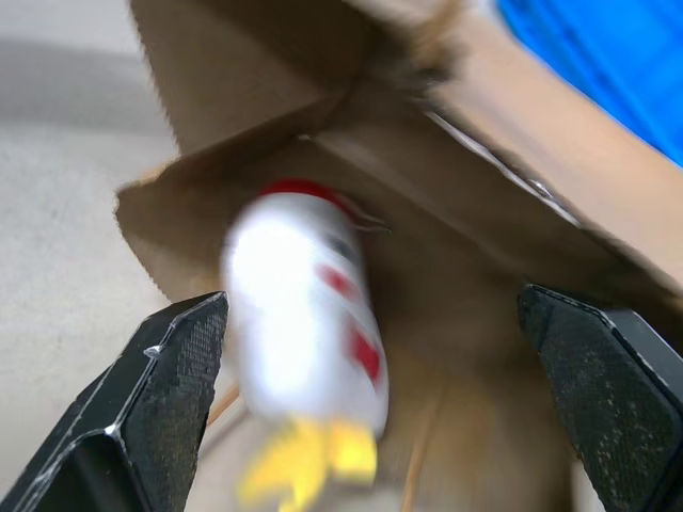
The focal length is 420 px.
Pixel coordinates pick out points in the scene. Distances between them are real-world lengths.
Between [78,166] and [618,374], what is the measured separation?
0.220 meters

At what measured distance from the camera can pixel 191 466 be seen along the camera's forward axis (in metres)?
0.077

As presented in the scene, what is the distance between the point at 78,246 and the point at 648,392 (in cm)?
19.4

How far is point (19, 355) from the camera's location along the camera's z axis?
5.86 inches

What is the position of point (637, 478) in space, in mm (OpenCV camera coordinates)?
(47, 35, 65)

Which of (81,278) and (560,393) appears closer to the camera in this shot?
(560,393)

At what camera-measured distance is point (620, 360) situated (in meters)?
0.066

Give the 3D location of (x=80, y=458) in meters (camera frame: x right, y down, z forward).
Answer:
(-0.034, 0.027, 0.055)

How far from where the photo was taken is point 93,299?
0.167m

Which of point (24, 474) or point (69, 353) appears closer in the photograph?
point (24, 474)

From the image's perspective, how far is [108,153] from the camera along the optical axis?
206mm

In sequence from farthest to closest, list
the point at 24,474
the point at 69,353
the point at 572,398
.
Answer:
the point at 69,353 → the point at 572,398 → the point at 24,474

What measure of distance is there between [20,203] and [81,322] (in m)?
0.063

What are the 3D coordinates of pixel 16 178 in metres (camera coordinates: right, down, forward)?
(-0.141, -0.034, 0.183)

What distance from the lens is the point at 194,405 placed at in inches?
3.14

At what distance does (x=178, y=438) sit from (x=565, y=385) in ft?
0.244

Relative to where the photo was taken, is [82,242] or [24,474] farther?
[82,242]

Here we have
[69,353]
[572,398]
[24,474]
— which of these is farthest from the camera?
[69,353]

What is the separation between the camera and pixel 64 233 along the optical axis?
178 millimetres

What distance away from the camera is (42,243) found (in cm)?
17.2

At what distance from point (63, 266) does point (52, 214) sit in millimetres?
27

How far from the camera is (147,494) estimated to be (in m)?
0.062

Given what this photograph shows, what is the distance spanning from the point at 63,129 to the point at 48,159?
2.0 centimetres
